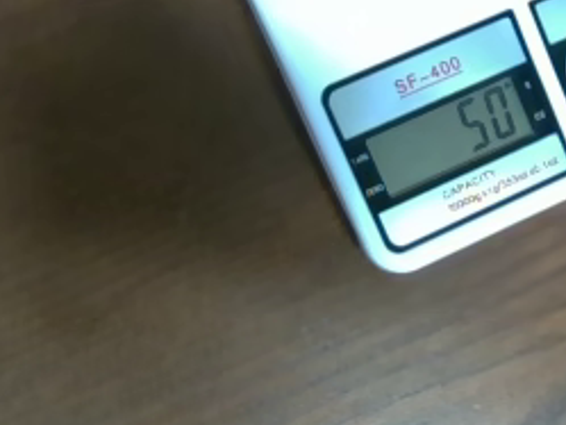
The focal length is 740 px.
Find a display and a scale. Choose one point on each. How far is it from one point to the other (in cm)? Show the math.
Display: pixel (471, 128), depth ≈ 23.1 cm
Scale: pixel (508, 21), depth ≈ 23.2 cm
Gap across the image ≈ 3.6 cm
Depth gap = 23.2 - 23.1 = 0.1 cm
Distance = sqrt(gap across the image^2 + depth gap^2) = sqrt(3.6^2 + 0.1^2) = 3.6 cm
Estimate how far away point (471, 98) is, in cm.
23.1
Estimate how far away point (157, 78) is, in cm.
23.9
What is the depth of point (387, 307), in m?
0.24
